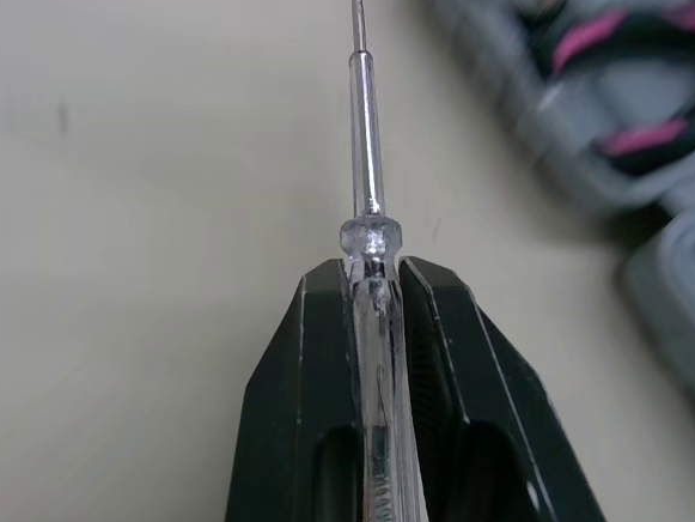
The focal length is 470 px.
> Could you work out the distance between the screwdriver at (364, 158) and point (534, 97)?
0.072 m
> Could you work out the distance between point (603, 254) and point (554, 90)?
0.053 m
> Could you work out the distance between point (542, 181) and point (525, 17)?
0.056 m
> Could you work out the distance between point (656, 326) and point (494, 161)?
0.067 m
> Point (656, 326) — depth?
0.127 m
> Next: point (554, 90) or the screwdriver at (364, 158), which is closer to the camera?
the screwdriver at (364, 158)
